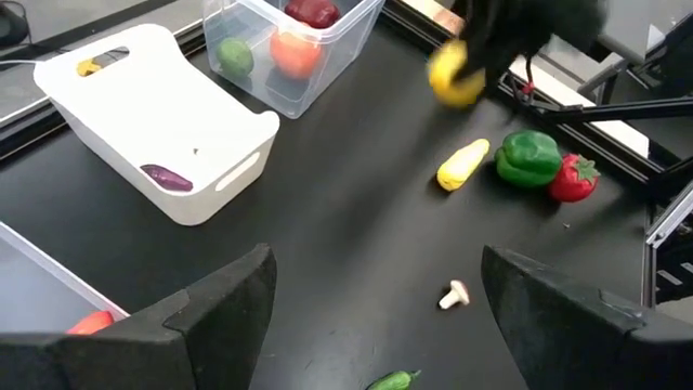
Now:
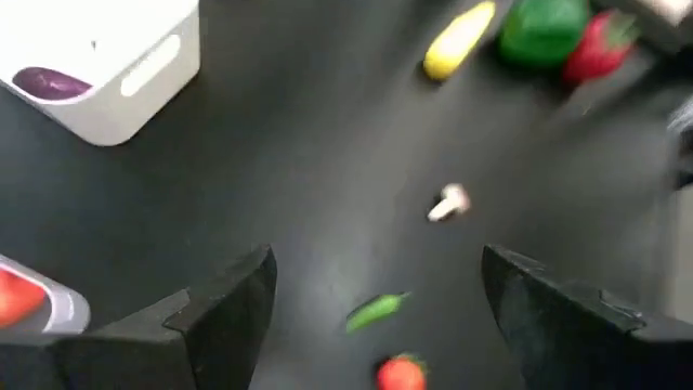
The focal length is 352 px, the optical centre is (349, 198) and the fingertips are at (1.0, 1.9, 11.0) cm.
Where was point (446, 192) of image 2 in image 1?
[452, 285]
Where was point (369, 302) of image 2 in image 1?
[385, 377]
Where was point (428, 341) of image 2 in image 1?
out of view
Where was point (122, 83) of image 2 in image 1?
[218, 183]
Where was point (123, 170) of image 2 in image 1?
[196, 246]
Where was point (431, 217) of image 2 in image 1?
[441, 305]
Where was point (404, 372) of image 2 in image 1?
out of view
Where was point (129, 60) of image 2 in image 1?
[228, 167]
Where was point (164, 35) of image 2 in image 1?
[252, 151]
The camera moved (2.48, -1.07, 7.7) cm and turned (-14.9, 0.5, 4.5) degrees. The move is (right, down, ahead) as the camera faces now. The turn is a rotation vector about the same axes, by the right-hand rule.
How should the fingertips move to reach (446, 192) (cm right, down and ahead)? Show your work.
In image 1: (452, 285)
Lens distortion: small
Corrected for the turn = (452, 285) rotated by (14.9, -0.5, -4.5) degrees = (449, 184)
Parallax in y = 184 − 192 = -8 px, too small to triangulate
Estimated depth ≈ 33.1 cm
Right of the camera = (x − centre x) × depth ÷ focal length = (446 − 349) × 33.1 ÷ 352 = 9.1 cm
Down from the camera = (y − centre y) × depth ÷ focal length = (192 − 198) × 33.1 ÷ 352 = -0.6 cm
Offset = (right, down, depth) − fingertips = (9.1, -0.6, 33.1) − (1.0, 1.9, 11.0) = (8.1, -2.5, 22.1) cm
Is that point where the fingertips would close? no
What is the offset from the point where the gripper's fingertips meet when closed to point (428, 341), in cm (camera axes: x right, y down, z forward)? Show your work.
In image 1: out of view, so can't triangulate
Estimated depth ≈ 30.9 cm
Right of the camera ≈ 7.0 cm
Down from the camera ≈ 12.7 cm
Offset = (right, down, depth) − fingertips = (7.0, 12.7, 30.9) − (1.0, 1.9, 11.0) = (6.0, 10.8, 19.9) cm
Is that point where the fingertips would close? no
